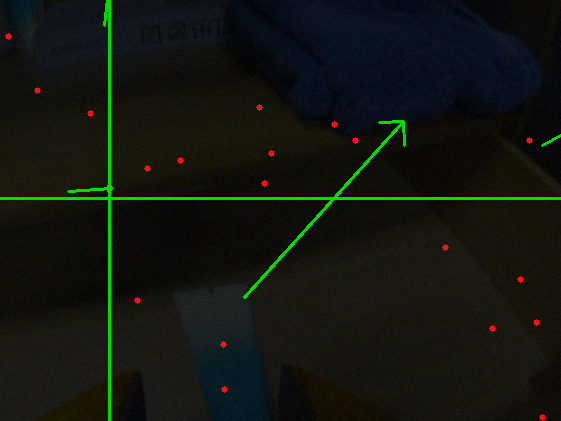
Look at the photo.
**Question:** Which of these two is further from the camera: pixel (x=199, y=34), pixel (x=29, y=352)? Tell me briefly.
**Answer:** The farther one is pixel (x=199, y=34).

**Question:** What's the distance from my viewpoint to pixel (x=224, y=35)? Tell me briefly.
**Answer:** Maybe 324mm.

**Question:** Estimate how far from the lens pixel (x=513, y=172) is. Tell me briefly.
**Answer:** Around 260mm.

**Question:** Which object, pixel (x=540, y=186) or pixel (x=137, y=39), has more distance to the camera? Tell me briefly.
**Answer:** Pixel (x=137, y=39) is deeper.

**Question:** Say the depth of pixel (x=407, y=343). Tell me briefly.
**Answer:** 246mm or so.

